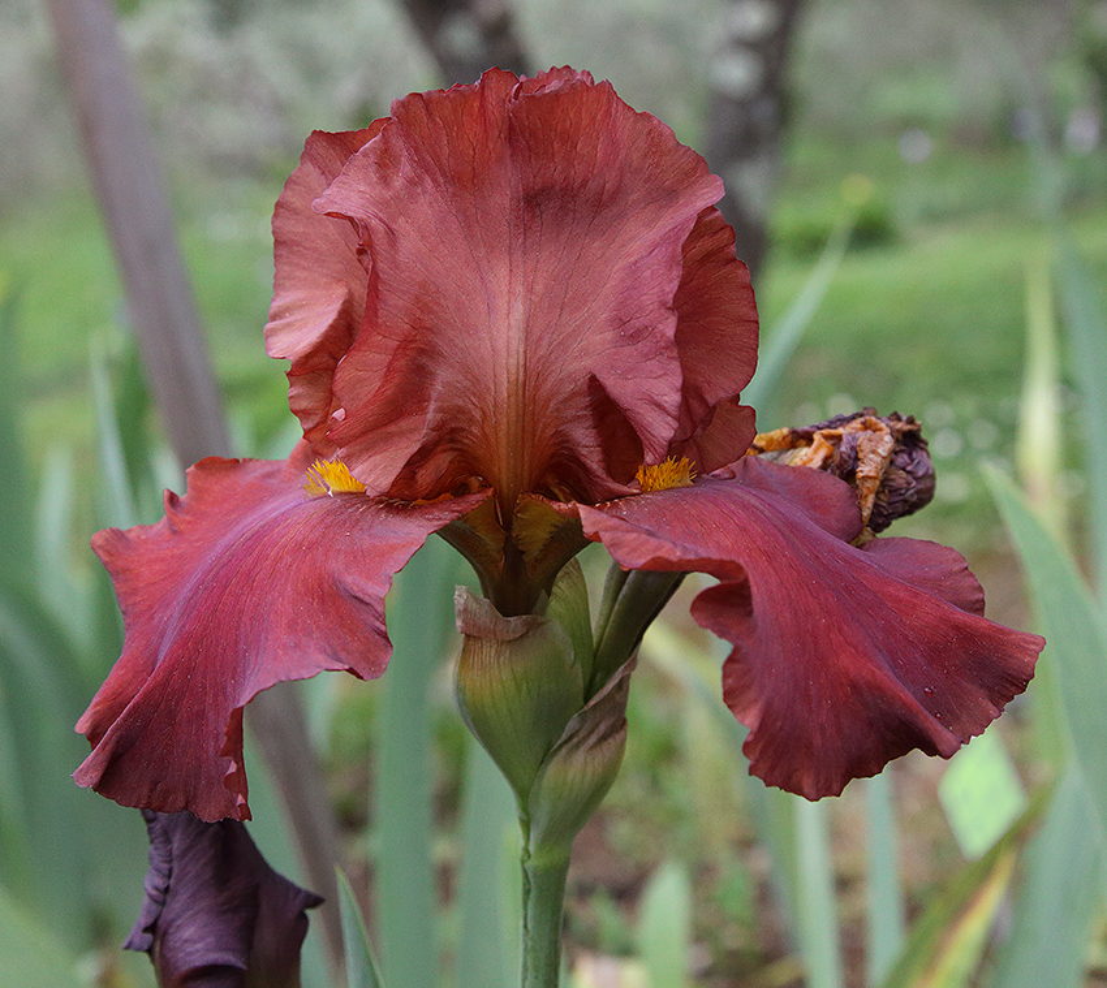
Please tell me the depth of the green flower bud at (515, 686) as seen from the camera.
23.3 centimeters
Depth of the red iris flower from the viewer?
23.6 centimeters
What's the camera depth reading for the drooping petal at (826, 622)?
21.5 centimeters
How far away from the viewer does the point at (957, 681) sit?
22.0 centimeters
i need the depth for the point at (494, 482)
23.9 centimeters
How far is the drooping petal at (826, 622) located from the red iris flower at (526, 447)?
5.1 centimeters
